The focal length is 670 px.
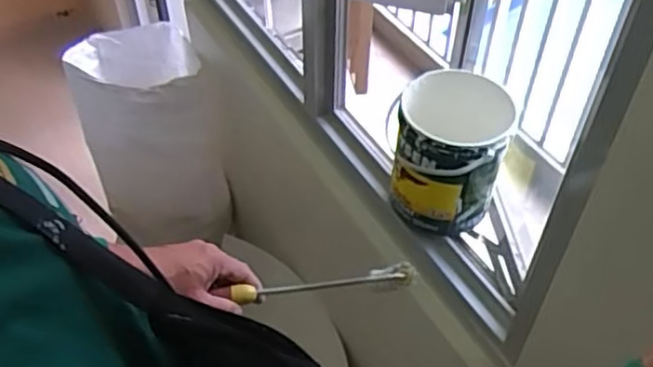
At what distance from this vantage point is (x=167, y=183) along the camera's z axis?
6.347ft

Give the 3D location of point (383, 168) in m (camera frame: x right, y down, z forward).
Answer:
(0.102, -0.027, 1.189)

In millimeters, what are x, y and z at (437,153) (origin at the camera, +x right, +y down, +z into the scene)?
(156, -42, 938)

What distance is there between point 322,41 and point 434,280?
0.52 meters

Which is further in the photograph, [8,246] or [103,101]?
[103,101]

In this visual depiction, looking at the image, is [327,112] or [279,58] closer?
[327,112]

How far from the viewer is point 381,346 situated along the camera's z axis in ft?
3.53

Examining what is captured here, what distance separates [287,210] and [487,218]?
2.752 feet

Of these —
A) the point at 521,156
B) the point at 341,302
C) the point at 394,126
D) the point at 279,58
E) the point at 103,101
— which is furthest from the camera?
the point at 521,156

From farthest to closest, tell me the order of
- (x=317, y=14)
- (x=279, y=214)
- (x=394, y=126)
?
(x=279, y=214) → (x=317, y=14) → (x=394, y=126)

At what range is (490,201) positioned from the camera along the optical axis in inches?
43.38

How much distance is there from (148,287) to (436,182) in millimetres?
667

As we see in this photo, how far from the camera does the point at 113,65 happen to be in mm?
1908

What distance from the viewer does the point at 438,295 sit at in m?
1.05

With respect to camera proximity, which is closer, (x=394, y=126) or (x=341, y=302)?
(x=394, y=126)

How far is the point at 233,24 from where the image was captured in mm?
1546

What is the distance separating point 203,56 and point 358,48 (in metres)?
1.32

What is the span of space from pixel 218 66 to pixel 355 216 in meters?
0.62

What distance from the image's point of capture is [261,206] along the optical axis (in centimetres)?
189.6

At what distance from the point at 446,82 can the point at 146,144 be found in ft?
3.34

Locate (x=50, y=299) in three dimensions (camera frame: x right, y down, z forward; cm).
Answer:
(-12.4, 5.2, 30.2)

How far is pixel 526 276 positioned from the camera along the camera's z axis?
38.54 inches

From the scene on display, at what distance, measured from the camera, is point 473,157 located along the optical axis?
93.3cm
